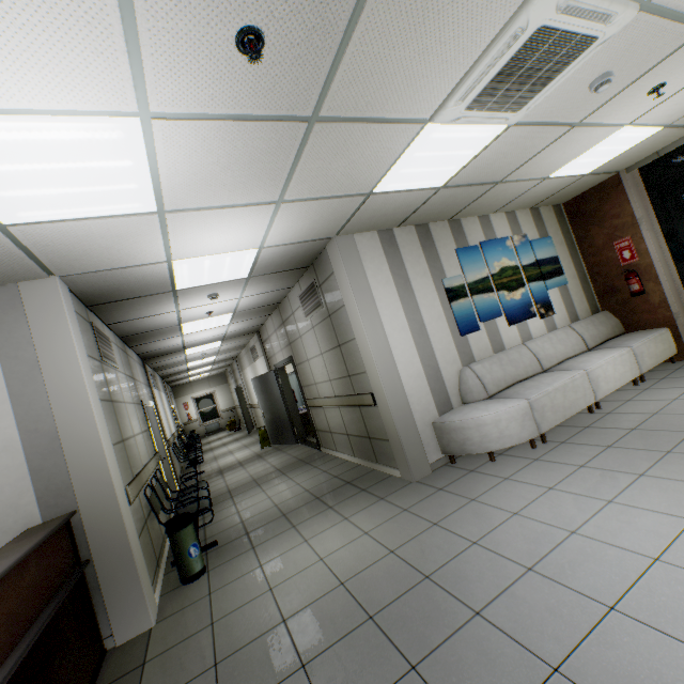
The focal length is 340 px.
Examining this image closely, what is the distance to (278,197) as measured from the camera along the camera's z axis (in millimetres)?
3074

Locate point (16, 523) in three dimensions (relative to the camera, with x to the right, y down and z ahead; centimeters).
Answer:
(-268, 149, 282)

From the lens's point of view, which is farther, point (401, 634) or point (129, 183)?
point (129, 183)

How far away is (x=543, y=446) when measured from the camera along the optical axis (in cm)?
411

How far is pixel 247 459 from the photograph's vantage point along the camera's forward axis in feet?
30.3

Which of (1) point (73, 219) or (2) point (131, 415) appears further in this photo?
(2) point (131, 415)

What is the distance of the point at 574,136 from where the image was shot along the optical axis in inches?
149

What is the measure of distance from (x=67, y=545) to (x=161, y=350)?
5.90 m

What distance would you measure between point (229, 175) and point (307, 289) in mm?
3240

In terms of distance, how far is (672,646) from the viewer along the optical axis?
1572mm

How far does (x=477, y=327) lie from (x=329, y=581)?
3.85 m

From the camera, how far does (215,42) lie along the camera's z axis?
1.58 meters

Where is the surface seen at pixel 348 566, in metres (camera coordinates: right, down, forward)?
(0.06, 1.95, 2.97)

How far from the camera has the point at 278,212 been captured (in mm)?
3346

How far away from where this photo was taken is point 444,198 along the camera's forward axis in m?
4.36

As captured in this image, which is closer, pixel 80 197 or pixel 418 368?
pixel 80 197

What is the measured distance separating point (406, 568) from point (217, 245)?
11.4 feet

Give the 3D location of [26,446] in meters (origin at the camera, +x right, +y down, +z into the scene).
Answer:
(-2.71, 0.89, 2.93)

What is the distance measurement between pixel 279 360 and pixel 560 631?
24.4 feet

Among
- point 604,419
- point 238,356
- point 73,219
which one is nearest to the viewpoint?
point 73,219

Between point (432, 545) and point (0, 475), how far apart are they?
12.0 feet

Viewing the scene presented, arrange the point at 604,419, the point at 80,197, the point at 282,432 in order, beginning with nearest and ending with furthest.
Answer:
the point at 80,197, the point at 604,419, the point at 282,432

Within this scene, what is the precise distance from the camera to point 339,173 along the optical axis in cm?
301
